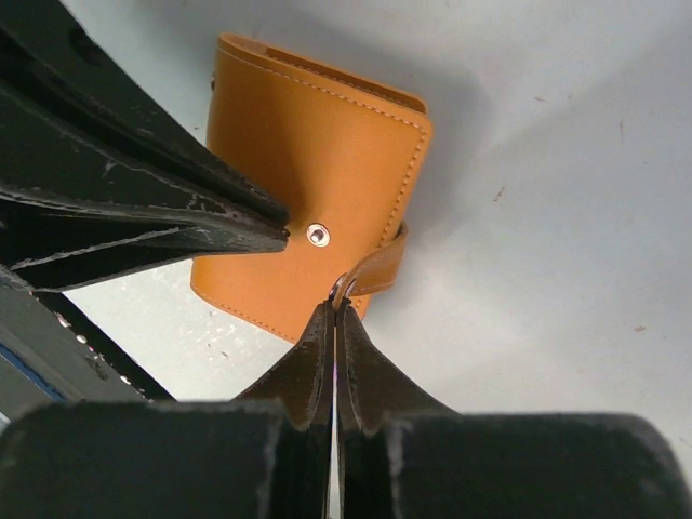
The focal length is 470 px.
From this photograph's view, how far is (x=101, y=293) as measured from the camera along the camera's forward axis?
9.35 inches

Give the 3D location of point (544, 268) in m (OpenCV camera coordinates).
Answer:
(0.074, 0.003, 0.173)

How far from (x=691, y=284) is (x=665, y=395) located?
0.052 metres

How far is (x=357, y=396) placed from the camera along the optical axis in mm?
78

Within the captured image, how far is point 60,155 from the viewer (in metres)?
0.096

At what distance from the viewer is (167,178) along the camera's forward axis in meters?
0.118

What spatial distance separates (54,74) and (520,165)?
135mm

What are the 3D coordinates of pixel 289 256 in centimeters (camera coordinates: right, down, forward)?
(-2.1, -0.1, 17.4)

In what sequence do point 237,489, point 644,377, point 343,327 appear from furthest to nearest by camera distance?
point 644,377, point 343,327, point 237,489

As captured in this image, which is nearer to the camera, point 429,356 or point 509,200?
point 509,200

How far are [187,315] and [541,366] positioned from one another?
0.540 ft

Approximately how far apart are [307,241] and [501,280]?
7.6 cm

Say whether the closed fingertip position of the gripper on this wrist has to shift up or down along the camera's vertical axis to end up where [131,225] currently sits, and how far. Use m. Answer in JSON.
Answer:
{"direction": "up", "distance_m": 0.027}

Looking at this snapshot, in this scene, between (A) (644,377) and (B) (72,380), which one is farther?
(B) (72,380)

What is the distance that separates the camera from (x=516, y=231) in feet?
0.555

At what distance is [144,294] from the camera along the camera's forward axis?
0.758 feet

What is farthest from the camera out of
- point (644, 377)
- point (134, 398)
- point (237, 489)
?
point (134, 398)

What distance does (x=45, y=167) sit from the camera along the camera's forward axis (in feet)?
0.303

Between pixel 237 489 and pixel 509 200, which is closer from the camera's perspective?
pixel 237 489

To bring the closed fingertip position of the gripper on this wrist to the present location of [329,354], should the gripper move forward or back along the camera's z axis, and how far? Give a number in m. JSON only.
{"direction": "back", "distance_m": 0.049}

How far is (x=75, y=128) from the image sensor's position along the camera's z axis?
99 mm

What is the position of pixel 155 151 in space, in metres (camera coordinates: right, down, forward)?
(-0.049, -0.027, 0.118)

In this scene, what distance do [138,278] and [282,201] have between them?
0.106 metres

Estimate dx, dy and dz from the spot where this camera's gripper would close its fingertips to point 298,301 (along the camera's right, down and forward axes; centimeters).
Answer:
(-1.5, -0.1, 3.2)

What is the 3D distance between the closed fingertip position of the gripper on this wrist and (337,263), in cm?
2.4

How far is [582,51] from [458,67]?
3.5cm

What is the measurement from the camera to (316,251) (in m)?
0.168
